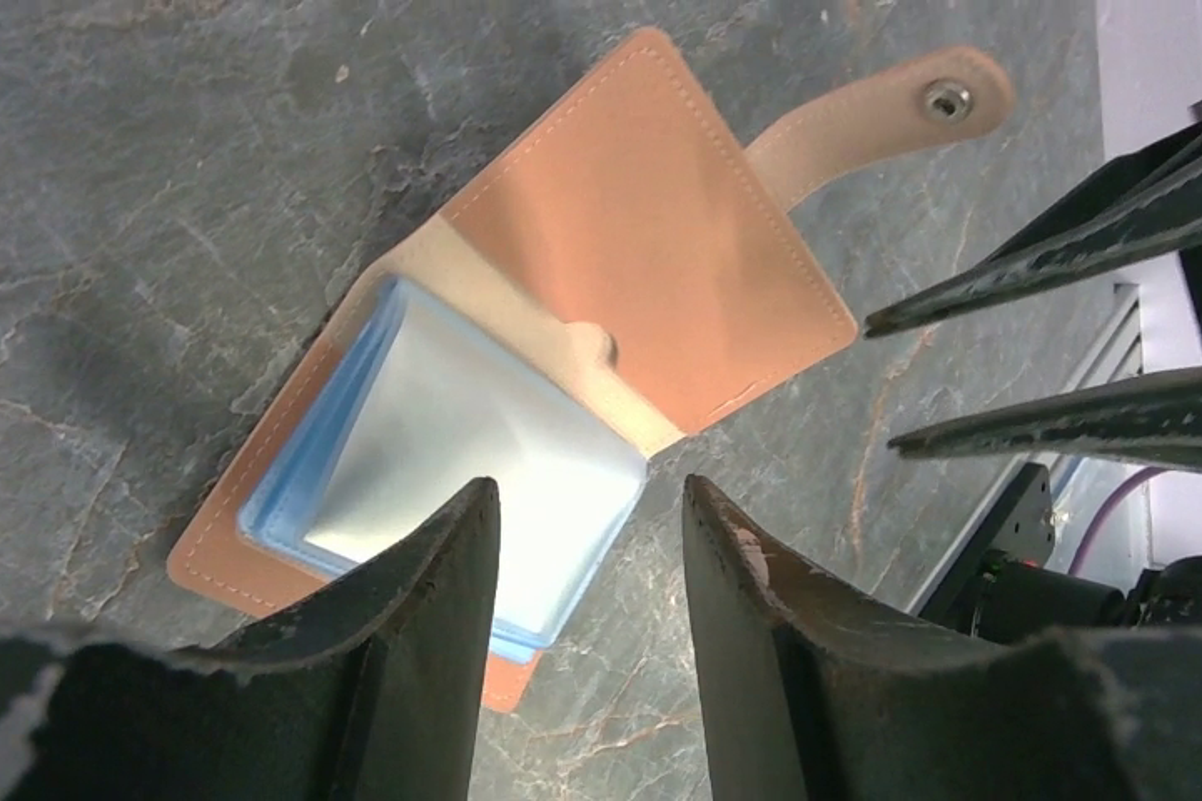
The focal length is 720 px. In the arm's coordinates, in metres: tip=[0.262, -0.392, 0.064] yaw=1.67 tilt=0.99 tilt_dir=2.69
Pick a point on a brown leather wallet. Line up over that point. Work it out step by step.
Brown leather wallet: at (613, 249)
Where the gripper would land: (499, 469)
Gap right in the image ≈ 0.020 m
Gap up in the image ≈ 0.052 m
Image right, in the arm's axes = (cos(yaw), sin(yaw)) = (cos(1.67), sin(1.67)) = (-0.099, 0.995)
Image up, in the arm's axes = (-sin(yaw), cos(yaw)) = (-0.995, -0.099)
Move = gap right × image right + gap up × image up = 0.020 × (-0.099, 0.995) + 0.052 × (-0.995, -0.099) = (-0.054, 0.015) m
Goal = tip + move = (0.262, -0.392) + (-0.054, 0.015) = (0.208, -0.377) m
Distance to move = √((-0.054)² + 0.015²) = 0.056 m
Lined up before moving (within 0.02 m)? 0.056 ≥ 0.02, so no
